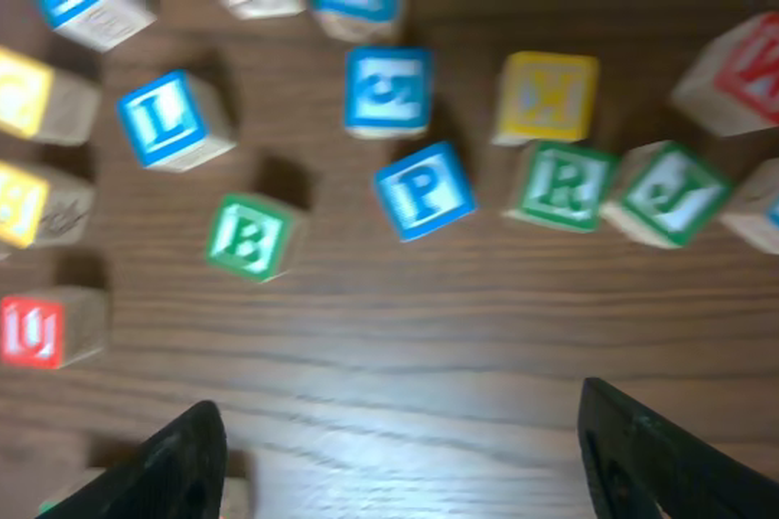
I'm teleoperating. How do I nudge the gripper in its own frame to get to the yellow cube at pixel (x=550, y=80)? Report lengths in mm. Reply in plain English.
You'd move 60 mm right, 59 mm up and 113 mm forward.
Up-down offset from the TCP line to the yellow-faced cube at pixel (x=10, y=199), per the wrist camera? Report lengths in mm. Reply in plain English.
That's 10 mm up, gripper frame.
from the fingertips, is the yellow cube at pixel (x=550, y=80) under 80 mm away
No.
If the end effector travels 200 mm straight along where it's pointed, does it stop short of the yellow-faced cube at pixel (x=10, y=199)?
No.
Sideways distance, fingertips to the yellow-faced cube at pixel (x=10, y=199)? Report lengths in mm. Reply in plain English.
166 mm left, roughly.
